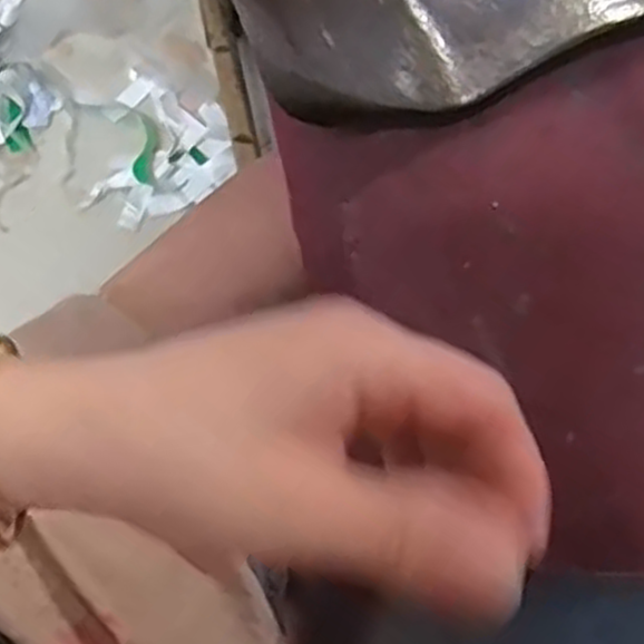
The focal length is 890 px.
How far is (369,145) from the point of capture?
37.7cm

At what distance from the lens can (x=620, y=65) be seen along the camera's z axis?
1.285ft

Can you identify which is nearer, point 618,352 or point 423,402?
point 423,402

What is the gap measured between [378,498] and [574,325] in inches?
7.54

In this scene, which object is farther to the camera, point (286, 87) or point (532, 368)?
point (532, 368)

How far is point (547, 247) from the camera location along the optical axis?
367mm

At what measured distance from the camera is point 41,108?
1.083 metres

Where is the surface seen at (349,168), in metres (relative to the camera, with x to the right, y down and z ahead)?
(0.012, -0.065, 0.376)

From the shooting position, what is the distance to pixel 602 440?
1.179 feet

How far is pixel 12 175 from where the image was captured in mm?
1069

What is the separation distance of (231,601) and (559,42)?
11.58 inches

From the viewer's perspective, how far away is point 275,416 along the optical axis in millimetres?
210

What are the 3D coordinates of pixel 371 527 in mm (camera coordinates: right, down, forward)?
(11, 45, 197)

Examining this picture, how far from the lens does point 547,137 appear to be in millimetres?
380

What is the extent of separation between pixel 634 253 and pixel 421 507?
218 millimetres

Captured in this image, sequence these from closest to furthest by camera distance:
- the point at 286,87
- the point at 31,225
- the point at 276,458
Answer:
1. the point at 276,458
2. the point at 286,87
3. the point at 31,225

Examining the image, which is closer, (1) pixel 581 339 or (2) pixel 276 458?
(2) pixel 276 458

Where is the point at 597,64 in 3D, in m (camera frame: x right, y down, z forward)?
(0.122, -0.114, 0.392)

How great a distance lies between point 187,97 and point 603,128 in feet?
2.631

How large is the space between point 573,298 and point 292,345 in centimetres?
18.6

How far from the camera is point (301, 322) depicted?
0.721ft

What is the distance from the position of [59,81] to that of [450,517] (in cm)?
102.4

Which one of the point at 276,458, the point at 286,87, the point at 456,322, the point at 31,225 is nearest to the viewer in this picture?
the point at 276,458
